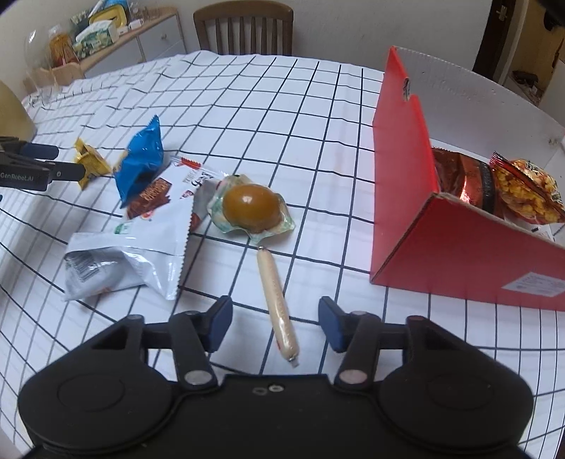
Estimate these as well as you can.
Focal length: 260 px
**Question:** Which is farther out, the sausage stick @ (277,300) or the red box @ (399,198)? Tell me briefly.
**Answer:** Farther: the sausage stick

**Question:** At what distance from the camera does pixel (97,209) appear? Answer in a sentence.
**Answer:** That's 23.9 cm.

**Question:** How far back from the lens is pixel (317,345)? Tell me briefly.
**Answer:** Roughly 17.0 cm from the viewpoint.

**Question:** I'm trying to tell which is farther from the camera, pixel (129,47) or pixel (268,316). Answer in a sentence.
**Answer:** Pixel (129,47) is deeper.

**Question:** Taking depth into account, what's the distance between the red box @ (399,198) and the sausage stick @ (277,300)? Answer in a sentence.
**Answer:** The distance is about 10.6 cm.

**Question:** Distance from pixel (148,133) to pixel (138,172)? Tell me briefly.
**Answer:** 5.8 cm

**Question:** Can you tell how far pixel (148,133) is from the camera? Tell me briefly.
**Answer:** Somewhere near 22.9 cm.

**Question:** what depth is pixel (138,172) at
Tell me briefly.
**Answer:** Looks like 20.1 cm.

